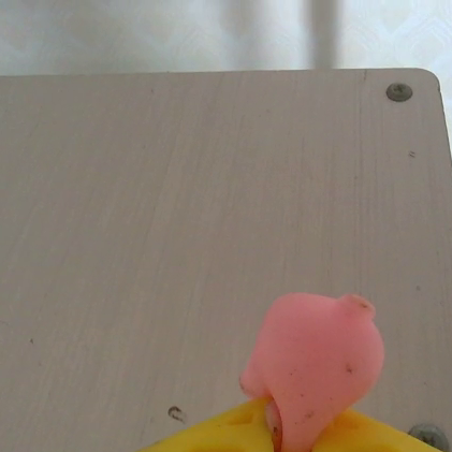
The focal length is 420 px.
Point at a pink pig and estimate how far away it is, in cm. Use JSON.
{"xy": [317, 354], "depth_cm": 7.6}
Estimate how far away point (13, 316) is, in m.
0.157
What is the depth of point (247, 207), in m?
0.175
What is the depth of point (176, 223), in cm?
17.3
